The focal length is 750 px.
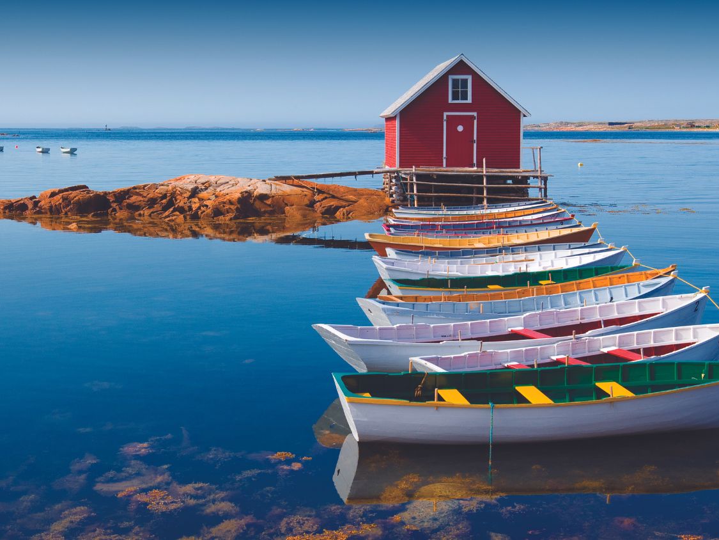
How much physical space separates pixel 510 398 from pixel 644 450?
2.02 meters

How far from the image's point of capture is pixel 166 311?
18732mm

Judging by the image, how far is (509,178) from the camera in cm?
3781

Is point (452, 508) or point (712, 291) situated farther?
point (712, 291)

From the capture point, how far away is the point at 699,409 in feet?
36.2

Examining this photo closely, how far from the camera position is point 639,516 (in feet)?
30.2

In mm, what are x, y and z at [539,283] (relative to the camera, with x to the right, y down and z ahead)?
(4167, 317, 17422)

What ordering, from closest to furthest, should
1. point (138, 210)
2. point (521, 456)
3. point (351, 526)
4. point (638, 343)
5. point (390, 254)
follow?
point (351, 526), point (521, 456), point (638, 343), point (390, 254), point (138, 210)

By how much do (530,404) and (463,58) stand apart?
26.0m

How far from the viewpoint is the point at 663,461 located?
34.7 feet

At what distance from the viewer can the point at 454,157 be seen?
35455mm

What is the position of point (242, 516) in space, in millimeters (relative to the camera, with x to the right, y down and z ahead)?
(-1438, 3021, 9253)

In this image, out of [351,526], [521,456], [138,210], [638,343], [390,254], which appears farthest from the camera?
[138,210]

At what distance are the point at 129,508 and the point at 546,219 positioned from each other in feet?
63.1

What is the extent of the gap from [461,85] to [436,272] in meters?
18.4

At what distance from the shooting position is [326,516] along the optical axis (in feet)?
30.4

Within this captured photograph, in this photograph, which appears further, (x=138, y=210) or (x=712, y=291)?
(x=138, y=210)

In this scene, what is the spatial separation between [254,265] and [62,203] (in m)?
18.3

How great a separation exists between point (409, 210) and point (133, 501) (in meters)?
20.8

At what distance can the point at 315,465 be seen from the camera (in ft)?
35.0

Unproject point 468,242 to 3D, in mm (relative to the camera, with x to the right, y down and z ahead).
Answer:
(3211, -823, 22262)

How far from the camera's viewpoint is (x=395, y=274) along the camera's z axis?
18003 mm

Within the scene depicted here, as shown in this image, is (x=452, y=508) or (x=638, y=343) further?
(x=638, y=343)
